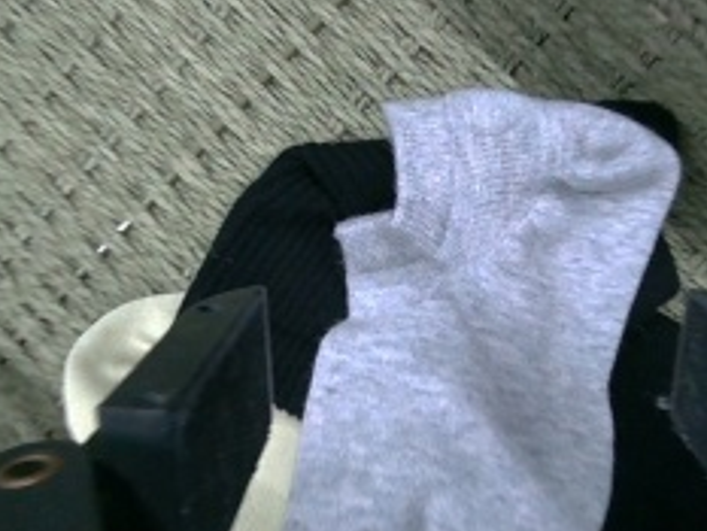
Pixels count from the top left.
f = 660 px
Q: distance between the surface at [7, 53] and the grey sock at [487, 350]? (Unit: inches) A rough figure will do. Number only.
7
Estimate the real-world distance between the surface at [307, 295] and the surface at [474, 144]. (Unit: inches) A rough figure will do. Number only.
2
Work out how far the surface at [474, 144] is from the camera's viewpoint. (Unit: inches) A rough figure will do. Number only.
6
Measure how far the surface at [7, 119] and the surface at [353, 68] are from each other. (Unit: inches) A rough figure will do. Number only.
4
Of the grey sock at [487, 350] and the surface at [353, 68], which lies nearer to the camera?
grey sock at [487, 350]
